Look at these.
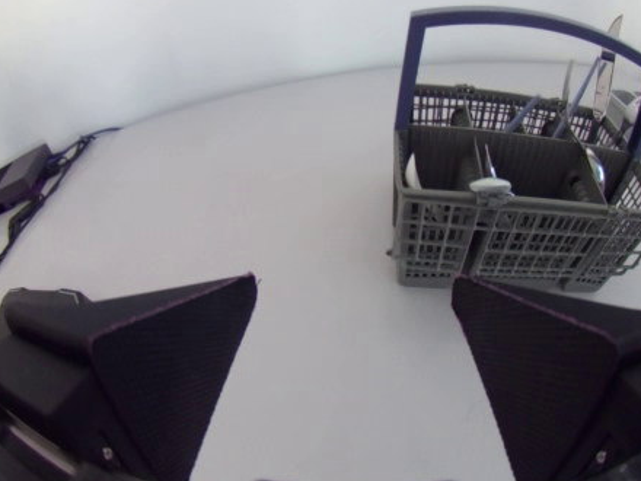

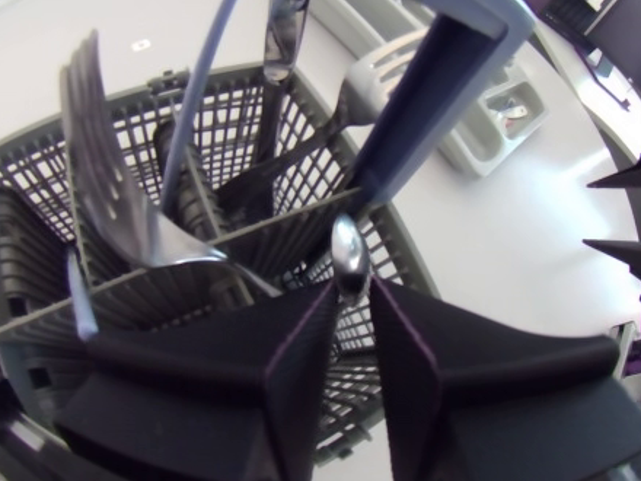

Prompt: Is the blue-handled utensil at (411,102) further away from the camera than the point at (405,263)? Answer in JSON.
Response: {"value": false}

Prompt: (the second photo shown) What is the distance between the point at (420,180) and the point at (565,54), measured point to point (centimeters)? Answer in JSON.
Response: {"value_cm": 98}

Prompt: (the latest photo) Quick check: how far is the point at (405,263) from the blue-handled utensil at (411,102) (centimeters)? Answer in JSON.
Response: {"value_cm": 7}

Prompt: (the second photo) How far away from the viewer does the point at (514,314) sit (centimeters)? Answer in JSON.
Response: {"value_cm": 27}

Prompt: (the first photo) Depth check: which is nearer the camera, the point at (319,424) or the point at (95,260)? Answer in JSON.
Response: {"value": "point at (319,424)"}

